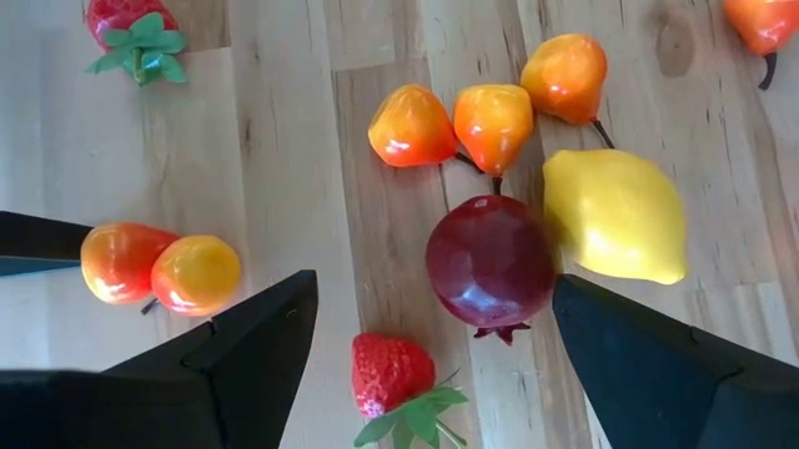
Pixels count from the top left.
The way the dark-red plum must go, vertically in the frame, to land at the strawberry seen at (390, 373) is down.
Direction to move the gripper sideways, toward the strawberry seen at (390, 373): left.
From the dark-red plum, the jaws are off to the left as seen in the photo.
